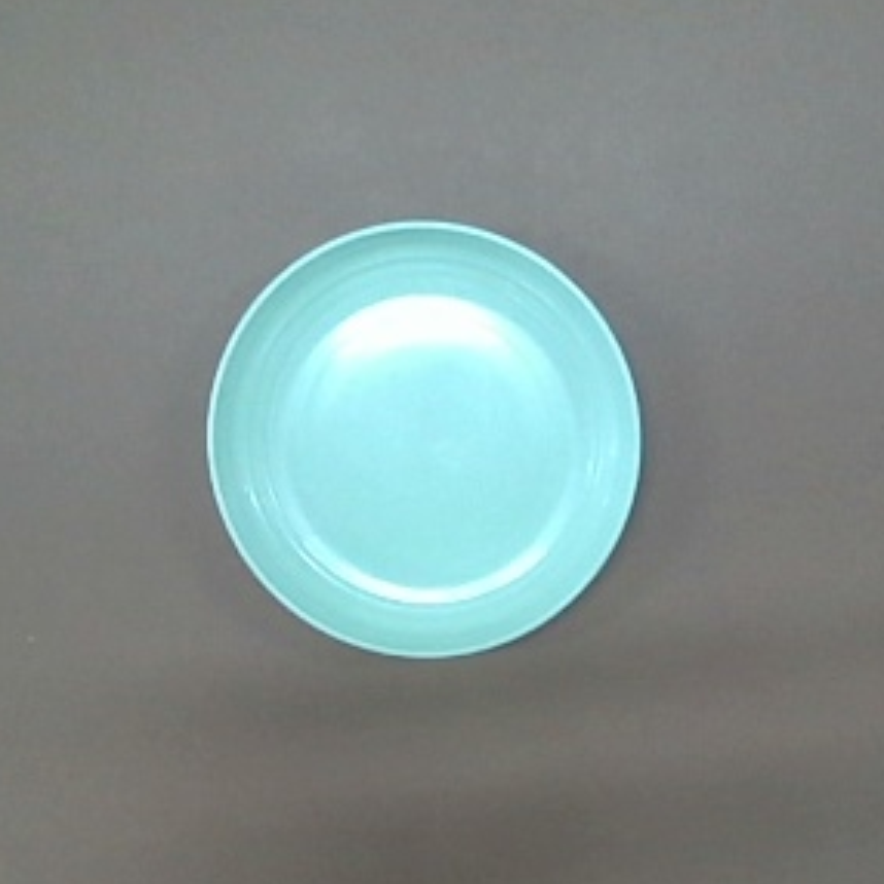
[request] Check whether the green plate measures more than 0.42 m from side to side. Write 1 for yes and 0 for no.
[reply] 0
